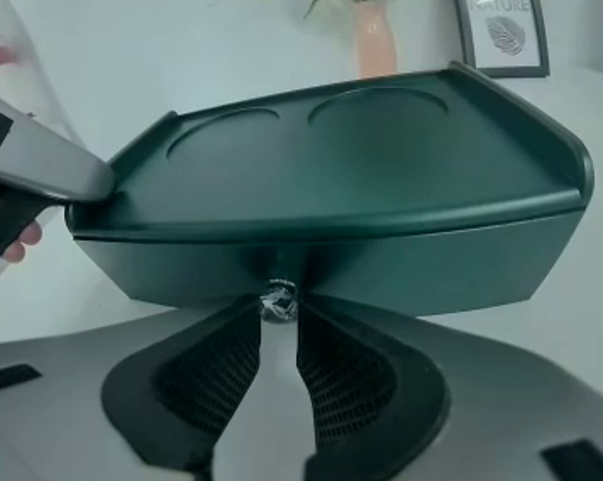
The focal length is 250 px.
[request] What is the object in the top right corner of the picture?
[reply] A framed leaf print
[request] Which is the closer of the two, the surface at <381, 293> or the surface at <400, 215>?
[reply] the surface at <400, 215>
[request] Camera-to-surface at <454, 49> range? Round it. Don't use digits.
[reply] thirty-two centimetres
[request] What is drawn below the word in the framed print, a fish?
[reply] No, the framed print shows a leaf, not a fish.
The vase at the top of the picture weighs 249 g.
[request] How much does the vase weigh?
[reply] 249 g
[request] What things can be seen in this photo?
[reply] A green drawer unit with a knob, gripper fingers, a framed print and a vase
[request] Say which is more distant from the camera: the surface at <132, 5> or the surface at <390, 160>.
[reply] the surface at <132, 5>
